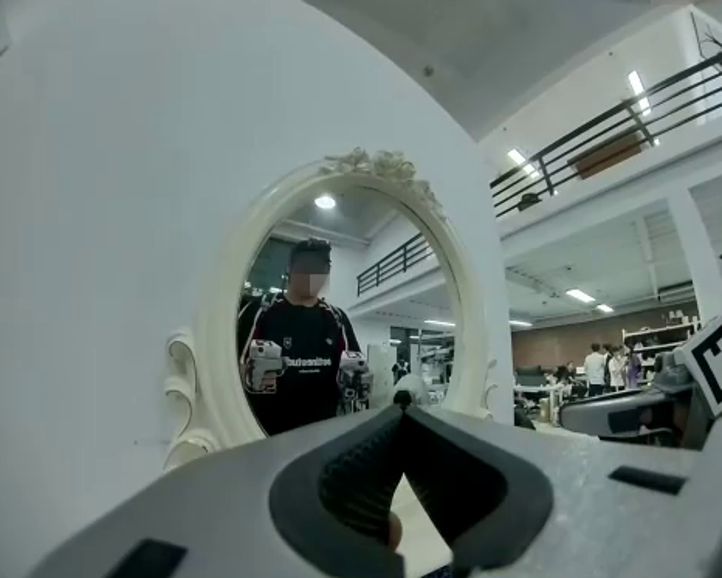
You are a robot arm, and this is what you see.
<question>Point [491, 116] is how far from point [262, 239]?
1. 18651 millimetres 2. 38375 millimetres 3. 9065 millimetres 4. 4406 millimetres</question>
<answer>4</answer>
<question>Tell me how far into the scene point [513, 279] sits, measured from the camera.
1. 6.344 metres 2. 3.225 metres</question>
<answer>2</answer>
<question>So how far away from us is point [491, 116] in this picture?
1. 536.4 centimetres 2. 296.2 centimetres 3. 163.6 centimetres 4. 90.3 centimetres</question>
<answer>2</answer>
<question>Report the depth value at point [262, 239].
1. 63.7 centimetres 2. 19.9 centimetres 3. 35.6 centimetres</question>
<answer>3</answer>
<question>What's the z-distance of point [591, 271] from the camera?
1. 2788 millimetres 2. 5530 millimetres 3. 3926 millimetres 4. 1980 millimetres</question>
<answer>1</answer>
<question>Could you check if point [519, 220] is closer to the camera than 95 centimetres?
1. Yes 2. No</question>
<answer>2</answer>
